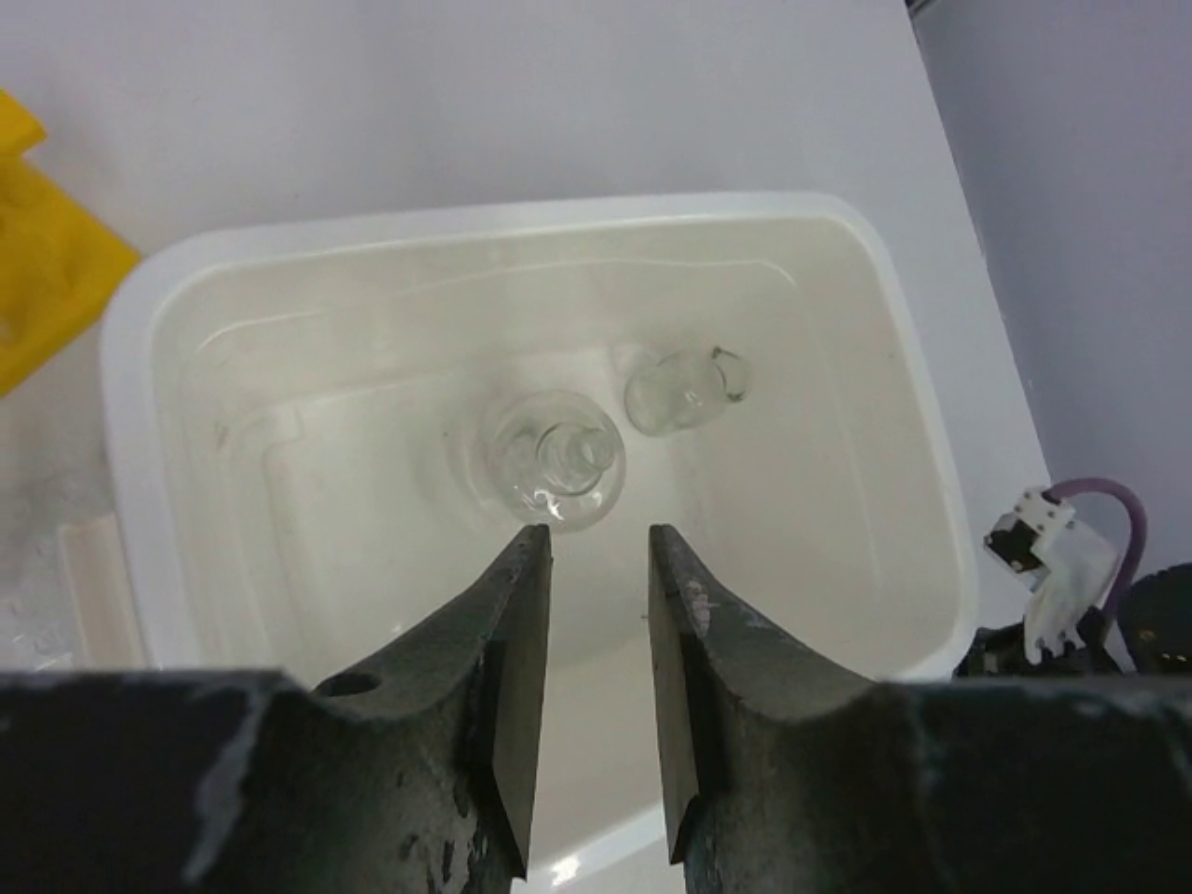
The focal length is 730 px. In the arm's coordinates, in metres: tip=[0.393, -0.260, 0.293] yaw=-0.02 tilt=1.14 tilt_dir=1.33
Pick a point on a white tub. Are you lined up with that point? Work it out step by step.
White tub: pixel (300, 371)
Where the gripper would land if lowered straight down: (381, 579)
Gap right in the image ≈ -0.050 m
Gap up in the image ≈ 0.094 m
Image right, in the arm's axes = (cos(yaw), sin(yaw)) = (cos(-0.02), sin(-0.02)) = (1.000, -0.020)
Image up, in the arm's axes = (-sin(yaw), cos(yaw)) = (0.020, 1.000)
Move = gap right × image right + gap up × image up = -0.050 × (1.000, -0.020) + 0.094 × (0.020, 1.000) = (-0.048, 0.095) m
Target = tip + move = (0.393, -0.260) + (-0.048, 0.095) = (0.345, -0.165) m
Length of the move = √((-0.048)² + 0.095²) = 0.106 m
Lined up (within 0.02 m)? 0.106 ≥ 0.02, so no
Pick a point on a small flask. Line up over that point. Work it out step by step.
Small flask: pixel (680, 392)
Where the gripper would land if lowered straight down: (381, 579)
Gap right in the image ≈ 0.161 m
Gap up in the image ≈ 0.109 m
Image right, in the arm's axes = (cos(yaw), sin(yaw)) = (cos(-0.02), sin(-0.02)) = (1.000, -0.020)
Image up, in the arm's axes = (-sin(yaw), cos(yaw)) = (0.020, 1.000)
Move = gap right × image right + gap up × image up = 0.161 × (1.000, -0.020) + 0.109 × (0.020, 1.000) = (0.163, 0.106) m
Target = tip + move = (0.393, -0.260) + (0.163, 0.106) = (0.556, -0.154) m
Length of the move = √(0.163² + 0.106²) = 0.194 m
Lined up to begin with (within 0.02 m)? 0.194 ≥ 0.02, so no
